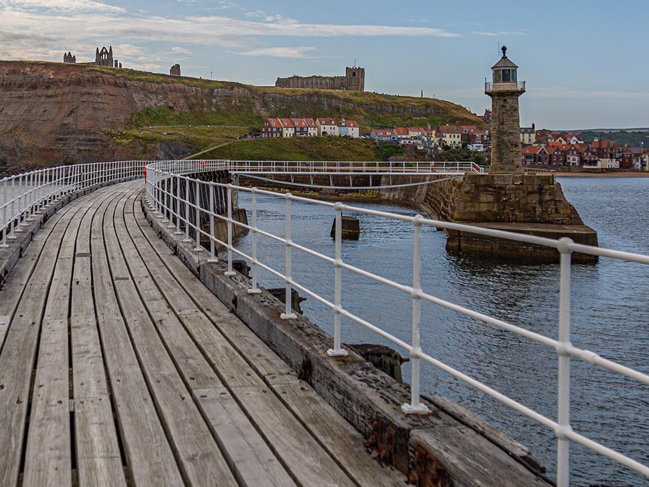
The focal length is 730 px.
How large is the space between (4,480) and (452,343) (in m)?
14.5

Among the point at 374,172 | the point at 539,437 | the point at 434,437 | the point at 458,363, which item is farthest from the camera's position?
the point at 374,172

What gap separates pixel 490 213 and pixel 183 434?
130 feet

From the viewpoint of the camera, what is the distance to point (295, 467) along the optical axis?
3884 millimetres

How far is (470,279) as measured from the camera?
91.6 ft

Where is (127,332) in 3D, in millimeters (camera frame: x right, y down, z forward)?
(-1806, 817, 6617)

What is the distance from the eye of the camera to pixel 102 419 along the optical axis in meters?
4.46

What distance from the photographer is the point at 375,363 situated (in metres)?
5.86

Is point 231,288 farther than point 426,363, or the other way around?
point 426,363

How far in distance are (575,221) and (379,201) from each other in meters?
20.8

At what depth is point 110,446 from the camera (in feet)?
13.4

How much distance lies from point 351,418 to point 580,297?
21.4m

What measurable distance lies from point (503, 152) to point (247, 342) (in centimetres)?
3873

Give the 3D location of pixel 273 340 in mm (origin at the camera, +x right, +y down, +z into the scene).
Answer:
(-435, 802, 6115)

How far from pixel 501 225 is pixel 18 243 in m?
33.4

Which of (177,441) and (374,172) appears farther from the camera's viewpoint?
(374,172)

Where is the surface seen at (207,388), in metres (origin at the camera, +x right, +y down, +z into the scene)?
(-0.82, 1.00, 5.08)

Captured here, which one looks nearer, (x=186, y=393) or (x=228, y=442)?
(x=228, y=442)

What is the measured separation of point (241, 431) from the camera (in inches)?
171

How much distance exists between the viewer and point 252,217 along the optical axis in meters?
8.02

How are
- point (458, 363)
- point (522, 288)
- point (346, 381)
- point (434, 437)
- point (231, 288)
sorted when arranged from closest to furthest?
point (434, 437) → point (346, 381) → point (231, 288) → point (458, 363) → point (522, 288)

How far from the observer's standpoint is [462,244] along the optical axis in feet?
120

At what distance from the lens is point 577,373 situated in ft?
51.2
